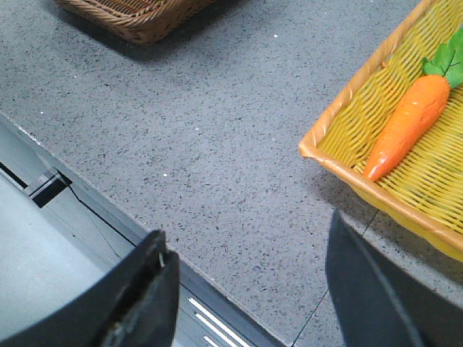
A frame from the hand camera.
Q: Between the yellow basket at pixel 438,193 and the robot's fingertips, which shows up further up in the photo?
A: the yellow basket at pixel 438,193
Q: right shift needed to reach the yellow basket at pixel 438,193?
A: yep
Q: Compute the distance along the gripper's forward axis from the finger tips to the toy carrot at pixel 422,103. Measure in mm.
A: 258
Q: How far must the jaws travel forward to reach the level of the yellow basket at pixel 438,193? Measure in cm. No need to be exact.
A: 21
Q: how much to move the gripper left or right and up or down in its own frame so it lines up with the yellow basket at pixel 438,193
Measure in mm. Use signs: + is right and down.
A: (169, 86)
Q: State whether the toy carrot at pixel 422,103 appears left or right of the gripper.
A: right
